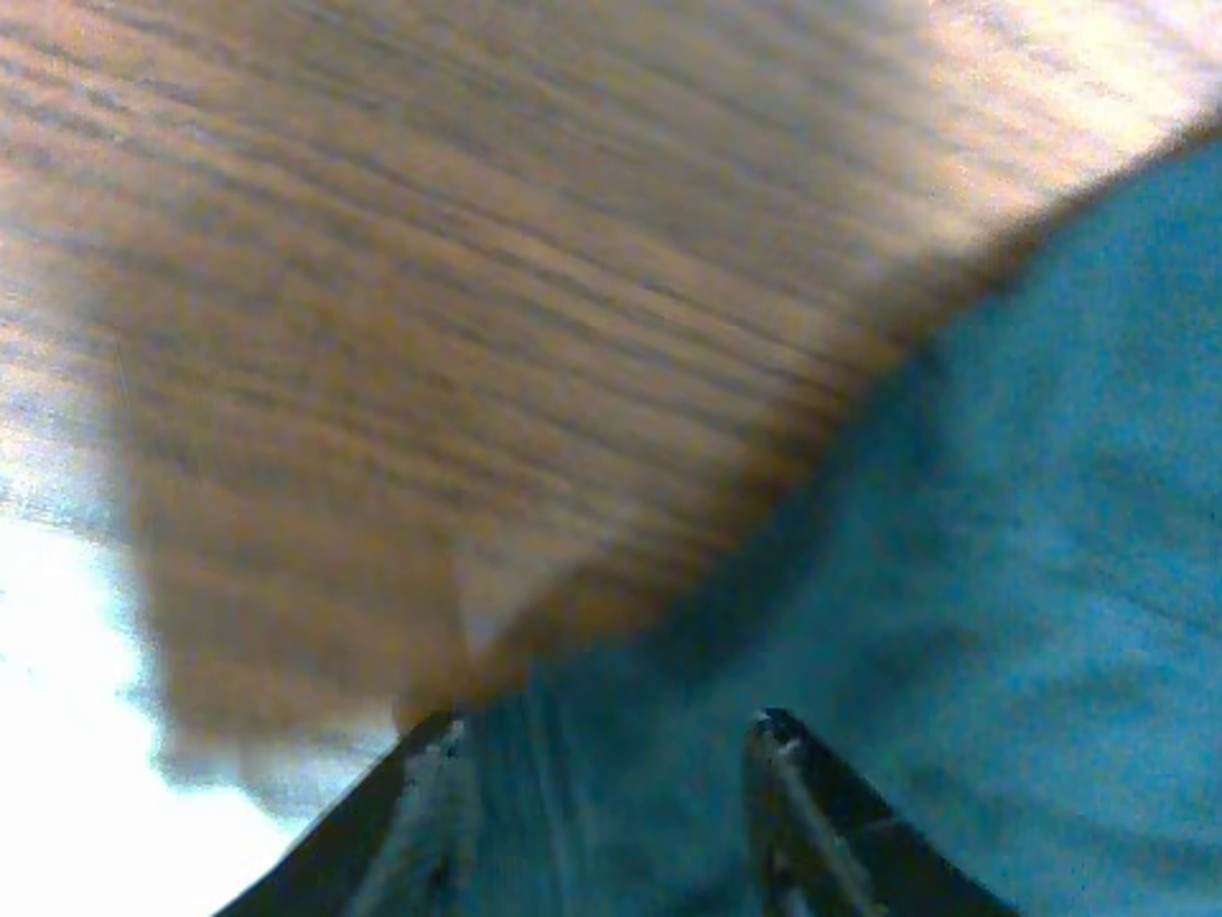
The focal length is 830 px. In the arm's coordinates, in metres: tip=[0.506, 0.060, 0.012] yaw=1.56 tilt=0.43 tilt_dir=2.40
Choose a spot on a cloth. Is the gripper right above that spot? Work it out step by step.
Cloth: at (1070, 602)
Going straight down, the gripper lands at: (567, 697)
Gap right in the image ≈ 0.081 m
Gap up in the image ≈ 0.007 m
Image right, in the arm's axes = (cos(yaw), sin(yaw)) = (cos(1.56), sin(1.56)) = (0.011, 1.000)
Image up, in the arm's axes = (-sin(yaw), cos(yaw)) = (-1.000, 0.011)
Move = gap right · image right + gap up · image up = 0.081 · (0.011, 1.000) + 0.007 · (-1.000, 0.011) = (-0.006, 0.081) m
Target = tip + move = (0.506, 0.060) + (-0.006, 0.081) = (0.500, 0.141) m
Distance to move = √((-0.006)² + 0.081²) = 0.081 m
Lined up (within 0.02 m)? 0.081 ≥ 0.02, so no
